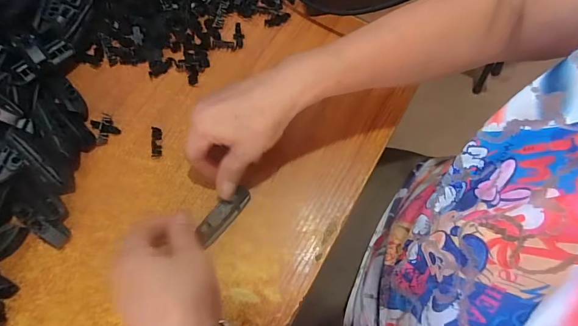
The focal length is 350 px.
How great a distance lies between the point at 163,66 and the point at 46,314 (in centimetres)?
28.5

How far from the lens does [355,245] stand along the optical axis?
1.499 ft

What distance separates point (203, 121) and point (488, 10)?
10.07 inches

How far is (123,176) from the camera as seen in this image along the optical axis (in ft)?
1.244

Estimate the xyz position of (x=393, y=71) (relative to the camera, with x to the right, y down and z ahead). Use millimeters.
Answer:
(90, -79, 303)

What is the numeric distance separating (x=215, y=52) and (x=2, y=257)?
314 millimetres

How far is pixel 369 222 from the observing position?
1.529 feet

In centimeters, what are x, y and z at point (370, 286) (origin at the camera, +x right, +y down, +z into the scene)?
(9.3, 14.0, 40.1)

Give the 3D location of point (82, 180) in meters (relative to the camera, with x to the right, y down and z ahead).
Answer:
(-0.223, 0.019, 0.380)

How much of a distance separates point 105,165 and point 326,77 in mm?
259

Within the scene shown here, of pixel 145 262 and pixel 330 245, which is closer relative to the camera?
pixel 145 262

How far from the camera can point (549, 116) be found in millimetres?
233

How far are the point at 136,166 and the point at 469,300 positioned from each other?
334mm

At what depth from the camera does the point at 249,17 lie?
45.2 cm

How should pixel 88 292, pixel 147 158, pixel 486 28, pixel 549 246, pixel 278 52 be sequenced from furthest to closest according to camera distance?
pixel 278 52, pixel 147 158, pixel 88 292, pixel 486 28, pixel 549 246

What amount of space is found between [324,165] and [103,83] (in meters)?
0.281

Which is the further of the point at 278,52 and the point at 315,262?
the point at 278,52

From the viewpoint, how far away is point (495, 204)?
0.794 ft

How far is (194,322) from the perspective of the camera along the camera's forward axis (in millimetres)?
243

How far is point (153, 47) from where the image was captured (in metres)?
0.431

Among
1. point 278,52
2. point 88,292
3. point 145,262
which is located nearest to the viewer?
point 145,262

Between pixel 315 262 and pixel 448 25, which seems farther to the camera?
pixel 315 262

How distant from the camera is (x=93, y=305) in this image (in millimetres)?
336
